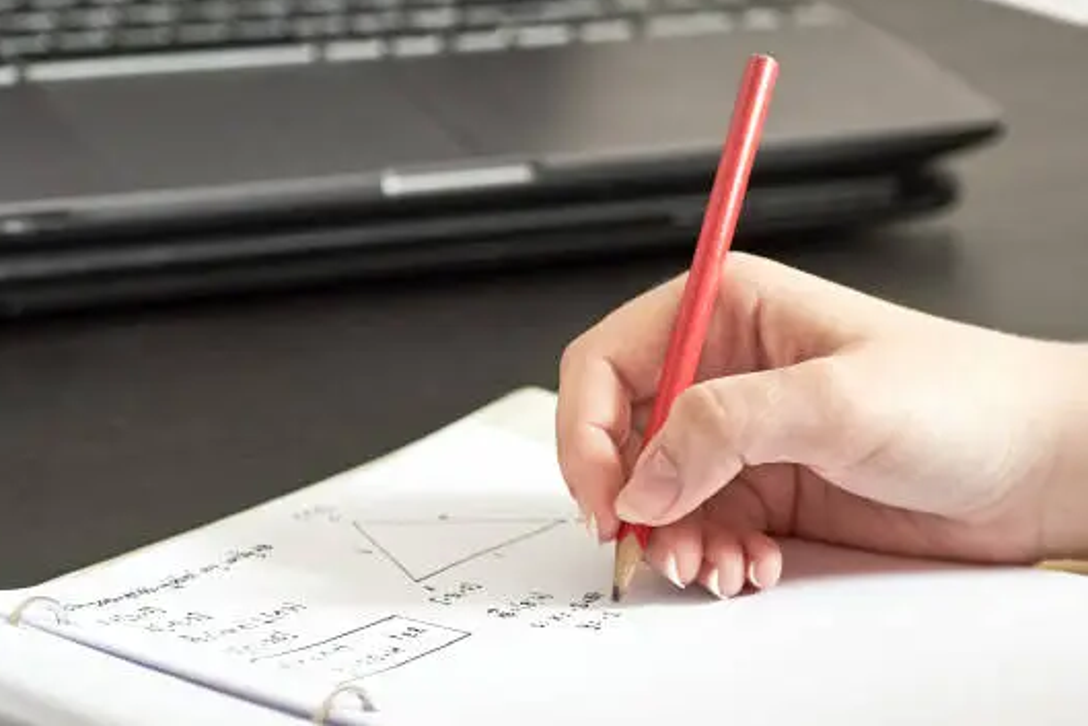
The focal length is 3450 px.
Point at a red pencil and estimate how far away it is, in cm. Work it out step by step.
Pixel: (702, 278)
Edges: (615, 599), (764, 56)
Span in the image = √((764 - 615)² + (599 - 56)²) = 563 px
Actual span ≈ 16.5 cm
Distance from the camera = focal length × actual span / span in the image = 3450 × 16.5 / 563 = 101.1 cm
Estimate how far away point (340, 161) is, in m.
1.234
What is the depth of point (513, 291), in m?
1.250
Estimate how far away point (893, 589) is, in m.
0.981
